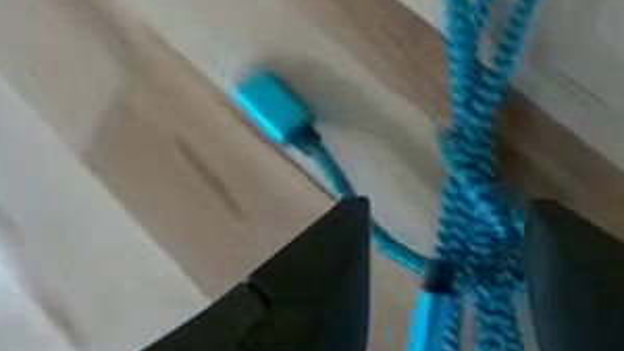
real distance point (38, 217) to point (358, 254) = 145 mm
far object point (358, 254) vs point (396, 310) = point (396, 310)
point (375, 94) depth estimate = 151 mm
